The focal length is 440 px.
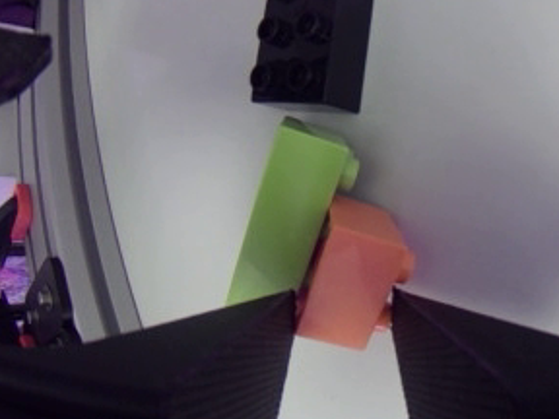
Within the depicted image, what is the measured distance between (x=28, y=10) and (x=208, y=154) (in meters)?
0.24

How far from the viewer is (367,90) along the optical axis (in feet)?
0.44

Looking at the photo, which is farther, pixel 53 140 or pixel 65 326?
pixel 53 140

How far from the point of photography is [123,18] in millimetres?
256

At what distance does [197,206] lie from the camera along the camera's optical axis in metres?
0.20

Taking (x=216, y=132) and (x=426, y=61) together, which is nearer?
(x=426, y=61)

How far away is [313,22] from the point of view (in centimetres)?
12.4

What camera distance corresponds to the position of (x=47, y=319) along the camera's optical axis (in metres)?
0.22

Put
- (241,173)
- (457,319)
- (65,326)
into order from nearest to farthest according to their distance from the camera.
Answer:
(457,319) → (241,173) → (65,326)

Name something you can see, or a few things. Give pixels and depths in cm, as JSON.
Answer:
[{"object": "black brick", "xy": [319, 14], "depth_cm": 12.1}, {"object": "small orange brick", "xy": [352, 268], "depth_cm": 10.8}, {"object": "lime green brick", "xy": [282, 208], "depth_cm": 11.6}]

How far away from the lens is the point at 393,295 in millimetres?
110

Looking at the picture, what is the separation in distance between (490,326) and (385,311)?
42 mm

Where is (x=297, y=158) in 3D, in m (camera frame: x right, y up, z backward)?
(0.005, 0.014, -0.116)

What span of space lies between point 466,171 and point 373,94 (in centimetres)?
3.9

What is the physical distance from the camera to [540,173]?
9.9cm

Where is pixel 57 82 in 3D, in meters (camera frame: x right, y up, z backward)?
(-0.155, 0.083, -0.267)

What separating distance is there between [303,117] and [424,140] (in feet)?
0.15

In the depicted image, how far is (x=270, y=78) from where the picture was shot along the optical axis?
133 millimetres
